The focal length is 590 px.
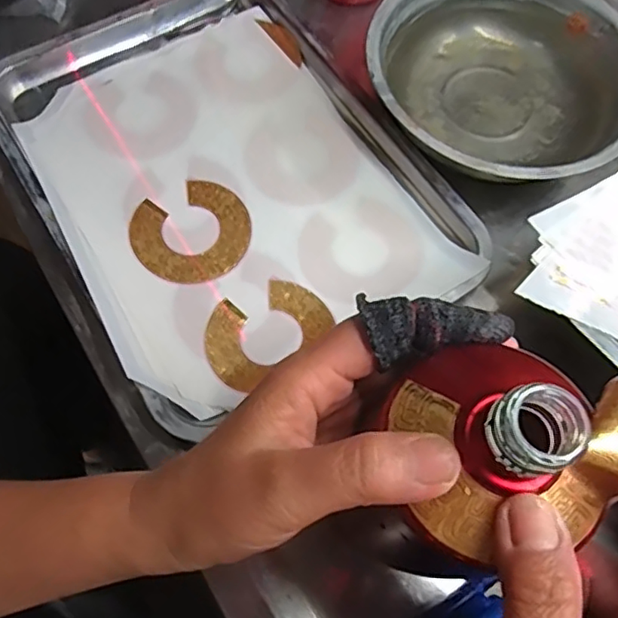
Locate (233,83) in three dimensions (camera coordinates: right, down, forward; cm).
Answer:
(-6.1, -17.9, 47.4)

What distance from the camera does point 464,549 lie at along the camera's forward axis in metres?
0.190

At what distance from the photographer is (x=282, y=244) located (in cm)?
42.1

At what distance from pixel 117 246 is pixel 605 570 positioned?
33.2 cm

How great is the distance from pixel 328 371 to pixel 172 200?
0.259 m

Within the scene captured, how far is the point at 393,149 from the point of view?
17.93 inches

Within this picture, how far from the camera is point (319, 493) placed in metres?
0.184

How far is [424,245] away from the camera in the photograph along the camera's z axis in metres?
0.421

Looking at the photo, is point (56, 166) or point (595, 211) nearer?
point (595, 211)

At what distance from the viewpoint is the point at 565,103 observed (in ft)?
1.569

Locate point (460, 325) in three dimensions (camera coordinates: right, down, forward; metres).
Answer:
(0.055, 0.006, 0.221)

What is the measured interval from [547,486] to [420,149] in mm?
310

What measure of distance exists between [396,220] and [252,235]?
10.4 centimetres

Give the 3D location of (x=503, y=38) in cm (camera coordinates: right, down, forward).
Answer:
(15.7, -21.9, 49.6)

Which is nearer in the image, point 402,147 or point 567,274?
point 567,274

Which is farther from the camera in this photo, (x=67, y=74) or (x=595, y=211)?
(x=67, y=74)

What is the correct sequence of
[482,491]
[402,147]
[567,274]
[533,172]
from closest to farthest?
[482,491] < [567,274] < [533,172] < [402,147]

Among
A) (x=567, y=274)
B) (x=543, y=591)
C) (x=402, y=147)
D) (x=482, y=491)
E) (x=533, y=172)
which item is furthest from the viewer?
(x=402, y=147)

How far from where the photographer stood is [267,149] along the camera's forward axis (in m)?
0.451

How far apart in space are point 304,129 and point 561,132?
197 millimetres

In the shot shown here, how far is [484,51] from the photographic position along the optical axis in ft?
1.621

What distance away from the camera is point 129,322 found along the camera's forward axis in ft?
1.226

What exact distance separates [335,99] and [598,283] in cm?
24.0
